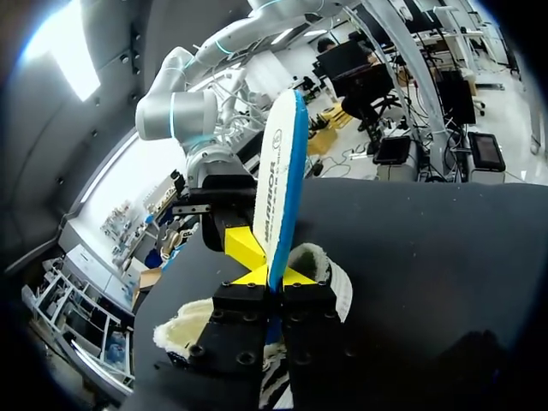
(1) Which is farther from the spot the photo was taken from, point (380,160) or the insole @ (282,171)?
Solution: point (380,160)
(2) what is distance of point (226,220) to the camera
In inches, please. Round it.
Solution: roughly 6 inches
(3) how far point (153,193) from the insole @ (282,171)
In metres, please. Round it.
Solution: roughly 4.65 metres
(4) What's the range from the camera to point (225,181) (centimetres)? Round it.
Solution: roughly 20 centimetres
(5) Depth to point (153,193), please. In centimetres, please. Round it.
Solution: roughly 367 centimetres
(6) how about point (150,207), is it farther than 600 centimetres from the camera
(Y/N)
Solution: N
